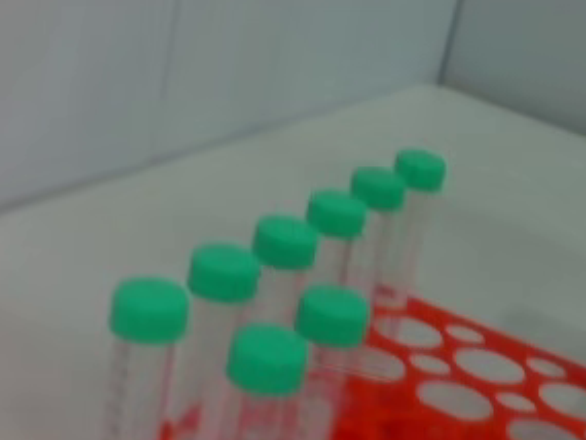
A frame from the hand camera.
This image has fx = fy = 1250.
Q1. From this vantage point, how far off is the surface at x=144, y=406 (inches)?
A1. 13.8 inches

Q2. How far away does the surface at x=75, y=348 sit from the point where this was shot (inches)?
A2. 21.1 inches

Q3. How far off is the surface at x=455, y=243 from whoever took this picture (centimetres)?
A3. 72.1 centimetres

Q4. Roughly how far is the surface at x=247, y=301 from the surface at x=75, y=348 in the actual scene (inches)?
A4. 7.2 inches

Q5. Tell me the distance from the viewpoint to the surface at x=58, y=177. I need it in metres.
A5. 0.674 metres

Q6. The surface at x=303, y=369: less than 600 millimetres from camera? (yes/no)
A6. Yes

